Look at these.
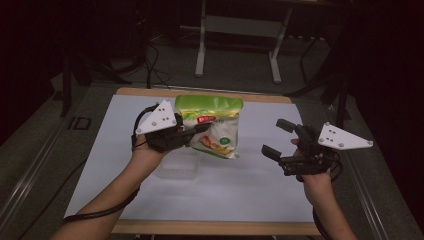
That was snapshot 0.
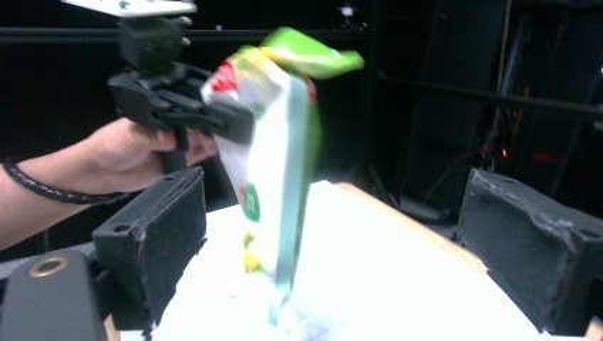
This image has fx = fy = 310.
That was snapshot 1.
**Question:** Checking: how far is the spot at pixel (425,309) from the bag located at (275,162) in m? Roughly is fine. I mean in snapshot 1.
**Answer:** 0.38

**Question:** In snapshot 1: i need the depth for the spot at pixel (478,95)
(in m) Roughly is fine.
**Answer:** 1.13

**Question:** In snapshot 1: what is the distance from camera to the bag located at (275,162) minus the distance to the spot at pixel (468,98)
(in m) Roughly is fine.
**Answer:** -1.00

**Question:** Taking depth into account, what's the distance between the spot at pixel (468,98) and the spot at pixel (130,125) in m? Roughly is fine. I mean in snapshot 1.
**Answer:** 1.22

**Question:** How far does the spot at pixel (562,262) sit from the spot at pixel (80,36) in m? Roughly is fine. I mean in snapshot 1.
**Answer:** 1.17

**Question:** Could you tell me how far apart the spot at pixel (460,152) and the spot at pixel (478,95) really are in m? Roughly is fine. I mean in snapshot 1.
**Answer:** 0.47

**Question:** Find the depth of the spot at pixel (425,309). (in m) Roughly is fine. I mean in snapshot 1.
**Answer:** 0.43

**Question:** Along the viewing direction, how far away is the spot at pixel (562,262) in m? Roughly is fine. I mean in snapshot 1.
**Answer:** 0.06

